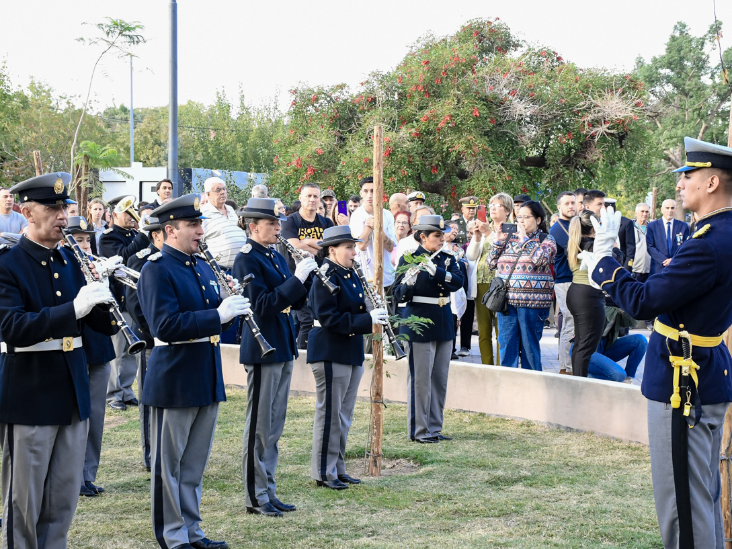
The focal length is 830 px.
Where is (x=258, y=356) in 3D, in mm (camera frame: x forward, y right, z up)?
(6041, -790, -602)

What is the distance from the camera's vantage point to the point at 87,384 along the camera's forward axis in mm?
4422

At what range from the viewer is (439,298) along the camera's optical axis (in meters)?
8.18

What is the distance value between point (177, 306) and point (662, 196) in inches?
1951

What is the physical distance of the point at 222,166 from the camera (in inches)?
2101

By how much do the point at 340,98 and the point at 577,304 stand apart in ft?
40.1

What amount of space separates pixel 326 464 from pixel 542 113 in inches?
550

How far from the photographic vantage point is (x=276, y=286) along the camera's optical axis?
624 centimetres

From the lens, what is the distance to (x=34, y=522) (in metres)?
4.21

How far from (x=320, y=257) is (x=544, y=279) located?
10.4 feet

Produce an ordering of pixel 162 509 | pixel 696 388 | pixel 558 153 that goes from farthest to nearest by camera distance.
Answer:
pixel 558 153 → pixel 162 509 → pixel 696 388

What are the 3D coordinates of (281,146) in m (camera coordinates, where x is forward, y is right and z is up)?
(21.33, -2.19, 3.31)

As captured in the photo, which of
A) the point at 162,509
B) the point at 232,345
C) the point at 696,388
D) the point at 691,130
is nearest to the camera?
the point at 696,388

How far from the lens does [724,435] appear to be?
186 inches

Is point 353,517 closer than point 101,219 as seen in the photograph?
Yes

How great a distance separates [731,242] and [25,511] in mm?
3826

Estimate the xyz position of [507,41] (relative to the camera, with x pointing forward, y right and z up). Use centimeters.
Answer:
(2053, 350, 576)

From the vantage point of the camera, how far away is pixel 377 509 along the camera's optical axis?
6090 millimetres

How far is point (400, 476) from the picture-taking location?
6.97m

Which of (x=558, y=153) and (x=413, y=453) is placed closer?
(x=413, y=453)

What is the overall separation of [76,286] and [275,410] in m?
2.18

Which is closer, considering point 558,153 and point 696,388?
point 696,388

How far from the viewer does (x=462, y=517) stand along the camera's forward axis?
5889 mm
